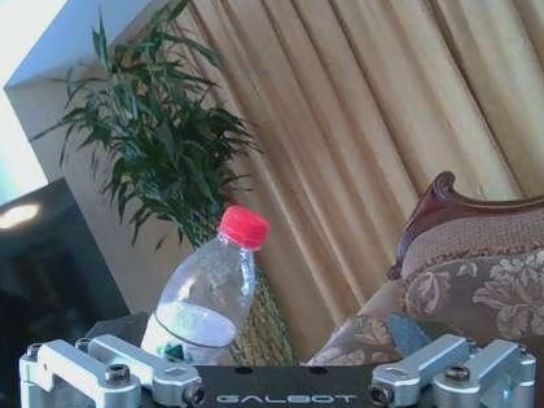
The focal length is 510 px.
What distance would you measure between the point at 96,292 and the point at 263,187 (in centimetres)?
105.5

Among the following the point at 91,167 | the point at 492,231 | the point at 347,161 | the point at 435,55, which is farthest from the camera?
the point at 91,167

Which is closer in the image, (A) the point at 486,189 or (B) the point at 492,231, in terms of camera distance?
(B) the point at 492,231

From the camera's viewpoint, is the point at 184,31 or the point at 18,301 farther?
the point at 184,31

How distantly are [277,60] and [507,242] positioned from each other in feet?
4.942

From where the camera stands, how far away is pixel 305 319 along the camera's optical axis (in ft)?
9.668

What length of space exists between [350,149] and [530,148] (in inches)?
31.02

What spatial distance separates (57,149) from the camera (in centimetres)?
279.3

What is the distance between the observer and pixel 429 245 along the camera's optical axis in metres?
1.778

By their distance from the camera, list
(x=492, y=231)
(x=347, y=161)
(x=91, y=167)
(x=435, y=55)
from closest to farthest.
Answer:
(x=492, y=231)
(x=435, y=55)
(x=347, y=161)
(x=91, y=167)

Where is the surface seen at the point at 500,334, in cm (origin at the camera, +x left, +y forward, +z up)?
(-64.0, 145.0, -36.7)

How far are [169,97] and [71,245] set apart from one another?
34.43 inches

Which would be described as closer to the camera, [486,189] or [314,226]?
[486,189]

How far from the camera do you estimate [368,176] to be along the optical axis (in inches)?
99.07

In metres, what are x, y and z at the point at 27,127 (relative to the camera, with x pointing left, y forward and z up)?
(1.339, 2.705, 0.421)

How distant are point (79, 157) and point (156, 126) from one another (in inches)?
36.70

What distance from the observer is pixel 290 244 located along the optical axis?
2.862 meters

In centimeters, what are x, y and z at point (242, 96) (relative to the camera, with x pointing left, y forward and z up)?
(16.1, 278.0, 59.0)

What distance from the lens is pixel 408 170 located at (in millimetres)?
2399

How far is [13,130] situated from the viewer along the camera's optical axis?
8.942 feet

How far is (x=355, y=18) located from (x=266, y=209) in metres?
1.093

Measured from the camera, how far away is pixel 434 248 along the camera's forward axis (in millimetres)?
1737

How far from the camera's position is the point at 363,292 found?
2658 mm
